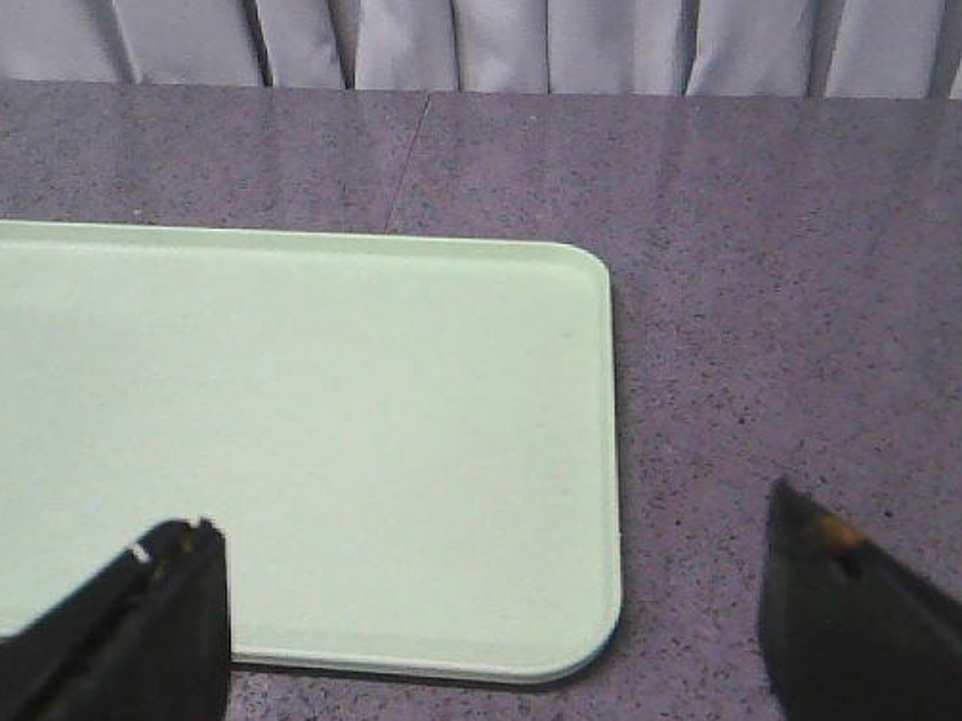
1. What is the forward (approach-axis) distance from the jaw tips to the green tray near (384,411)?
10.9 inches
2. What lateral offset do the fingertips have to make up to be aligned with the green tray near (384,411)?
left: 1.7 inches
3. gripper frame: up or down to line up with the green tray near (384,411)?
down
